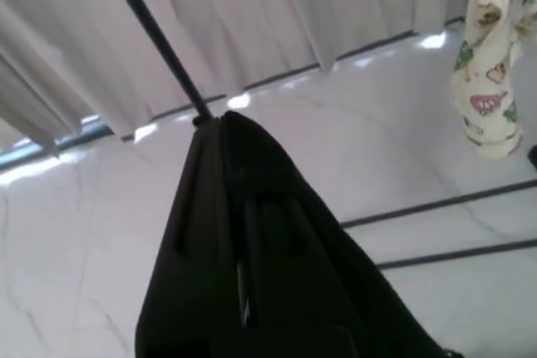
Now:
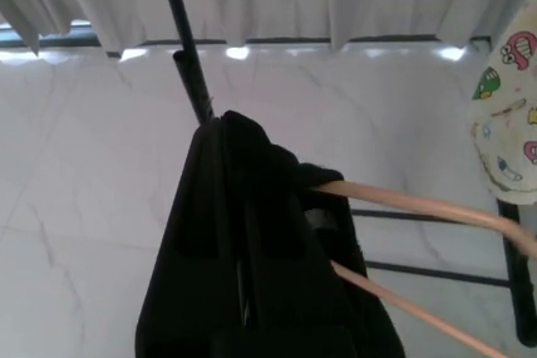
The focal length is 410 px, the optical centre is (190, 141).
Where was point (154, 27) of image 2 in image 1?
[157, 100]
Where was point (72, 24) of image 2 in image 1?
[82, 122]
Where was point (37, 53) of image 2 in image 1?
[57, 157]
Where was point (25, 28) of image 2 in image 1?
[41, 137]
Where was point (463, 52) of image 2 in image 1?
[443, 36]
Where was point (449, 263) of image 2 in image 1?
[508, 233]
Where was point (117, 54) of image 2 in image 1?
[130, 137]
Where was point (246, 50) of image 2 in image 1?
[246, 97]
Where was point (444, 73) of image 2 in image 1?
[433, 61]
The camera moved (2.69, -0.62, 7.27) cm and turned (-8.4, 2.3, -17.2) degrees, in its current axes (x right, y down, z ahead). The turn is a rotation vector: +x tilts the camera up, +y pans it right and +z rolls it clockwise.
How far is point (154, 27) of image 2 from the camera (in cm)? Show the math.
In image 1: (157, 100)
Lens distortion: small
Without the rotation = (157, 100) rotated by (8.4, -2.3, 17.2) degrees = (163, 28)
Shift in x = 163 - 154 = 9 px, too small to triangulate
Estimated depth ~ 174.5 cm
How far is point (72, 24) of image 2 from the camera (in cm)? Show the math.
In image 1: (82, 122)
Lens distortion: small
Without the rotation = (82, 122) rotated by (8.4, -2.3, 17.2) degrees = (82, 26)
Shift in x = 82 - 72 = 10 px
Pixels from centre = 82 - 190 = -108 px
Depth = (focal length * move right - pixels from centre * move ahead) / shift = (410 * 2.69 - (-108) * 7.27) / 10 = (1102.9 - (-785.16)) / 10 = 1888.06 / 10 = 188.8 cm
